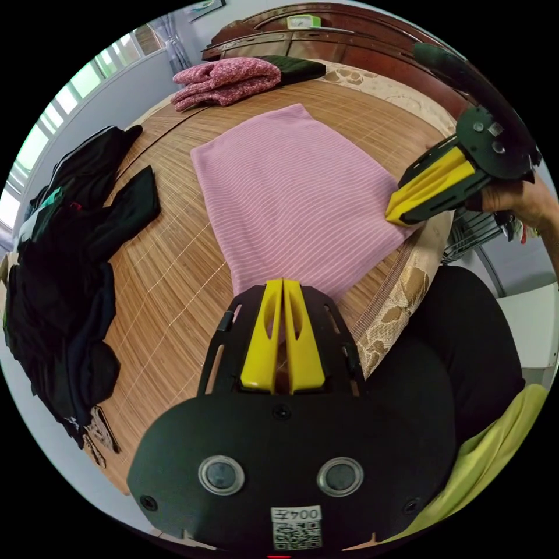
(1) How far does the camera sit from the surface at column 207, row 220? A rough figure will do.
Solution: 278 mm
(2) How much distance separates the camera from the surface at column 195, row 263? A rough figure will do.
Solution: 262 mm
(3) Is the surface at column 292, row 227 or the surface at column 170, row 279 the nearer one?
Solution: the surface at column 292, row 227
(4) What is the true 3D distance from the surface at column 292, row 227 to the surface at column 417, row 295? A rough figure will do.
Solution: 243 mm
